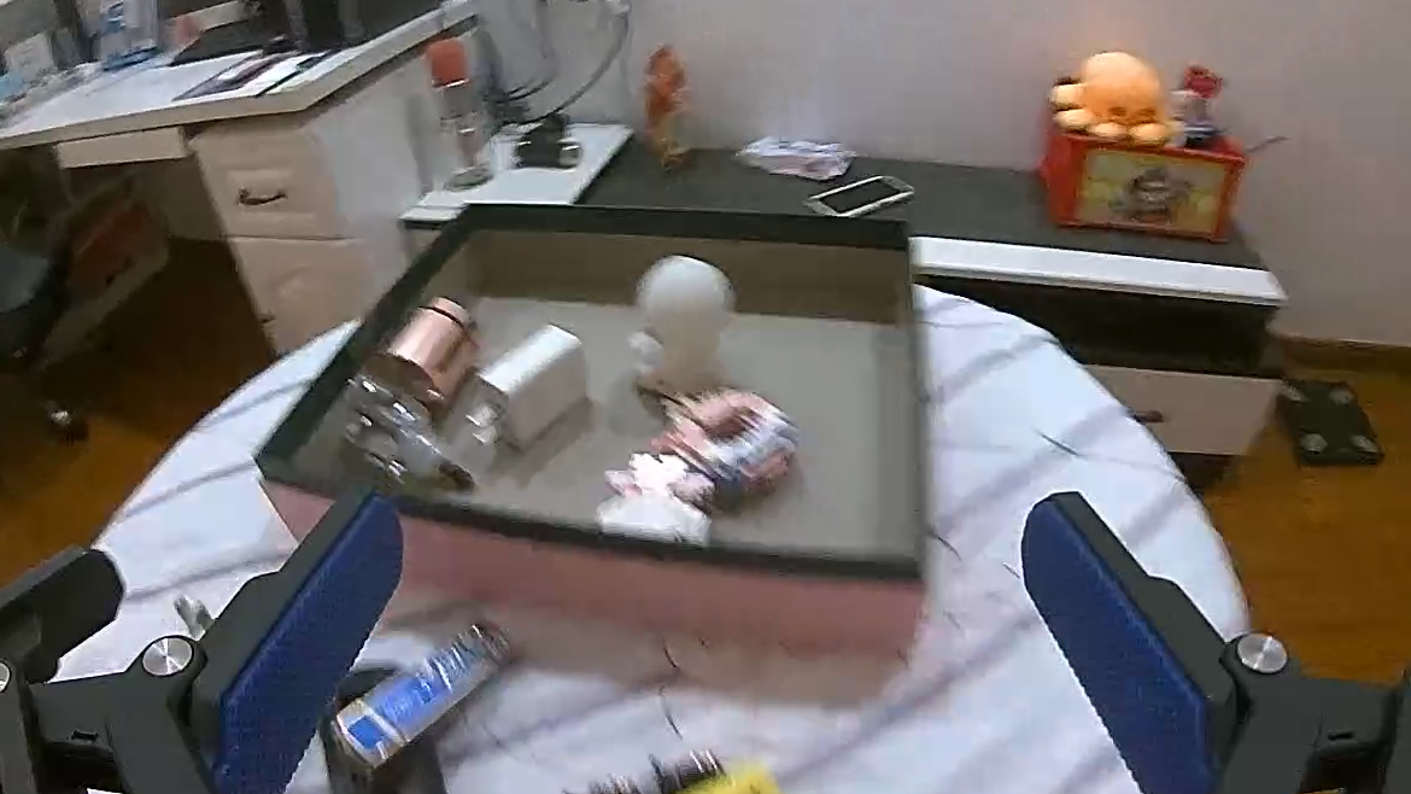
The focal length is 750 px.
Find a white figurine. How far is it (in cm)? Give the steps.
Position in the image: (684, 302)
Edge pixels: (670, 394), (691, 257)
Span in the image = sqrt((691 - 670)**2 + (394 - 257)**2) = 139 px
Actual span ~ 6.8 cm
Distance = focal length * actual span / span in the image = 750 * 6.8 / 139 = 36.7 cm
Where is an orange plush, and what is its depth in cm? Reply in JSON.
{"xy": [1113, 100], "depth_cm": 100.1}
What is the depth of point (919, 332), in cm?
33.4
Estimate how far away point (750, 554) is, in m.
0.234
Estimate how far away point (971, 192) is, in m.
1.225
